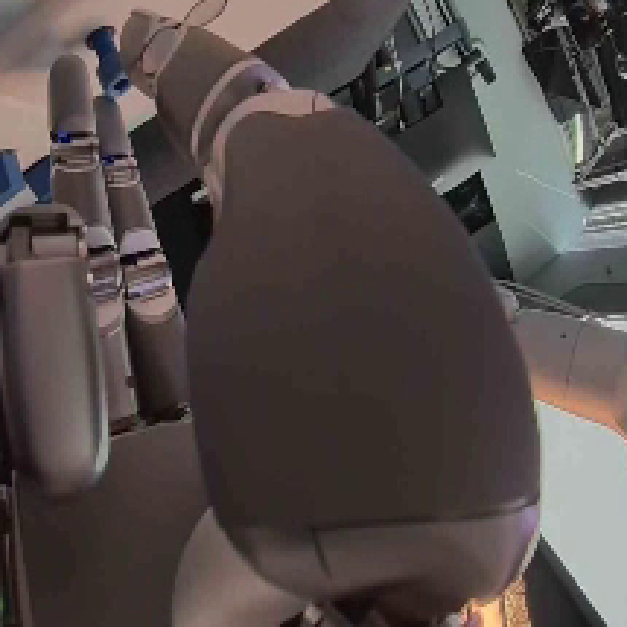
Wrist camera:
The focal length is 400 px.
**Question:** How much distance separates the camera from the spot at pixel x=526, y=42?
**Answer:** It's 2569 mm away.

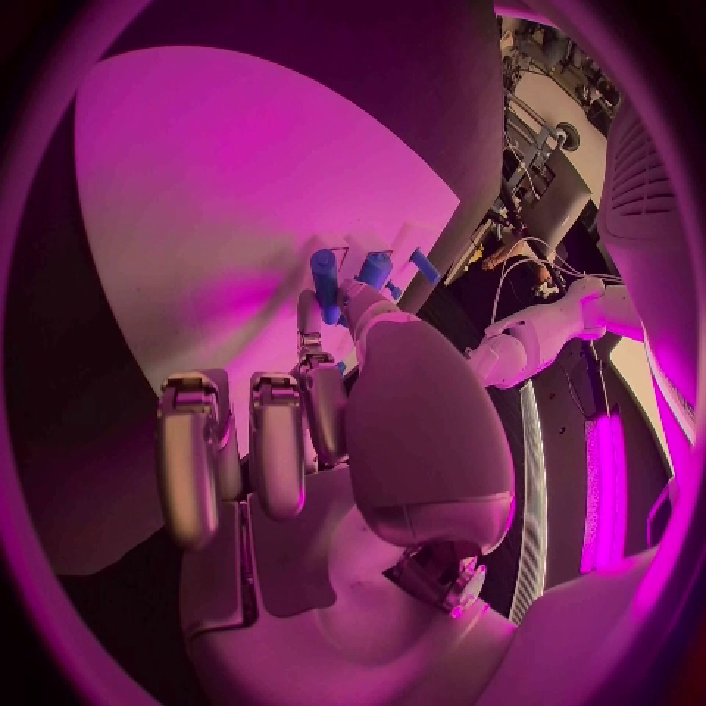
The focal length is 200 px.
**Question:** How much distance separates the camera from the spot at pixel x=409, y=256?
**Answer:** It's 234 mm away.

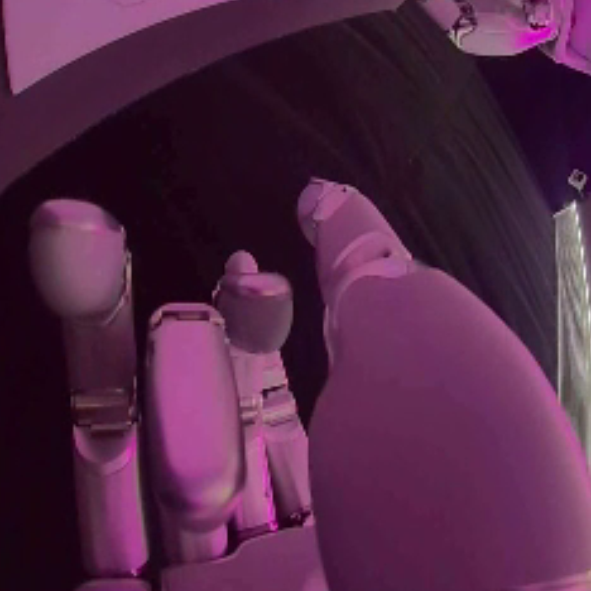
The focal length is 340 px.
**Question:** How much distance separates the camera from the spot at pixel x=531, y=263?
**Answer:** It's 1813 mm away.

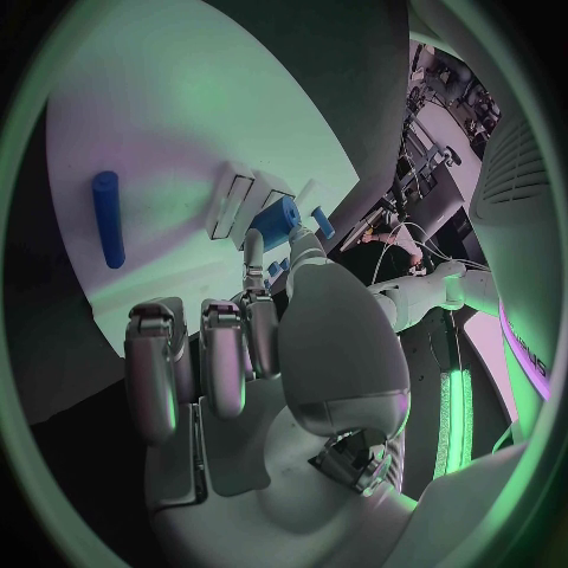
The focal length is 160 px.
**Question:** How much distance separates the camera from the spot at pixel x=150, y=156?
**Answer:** It's 59 mm away.

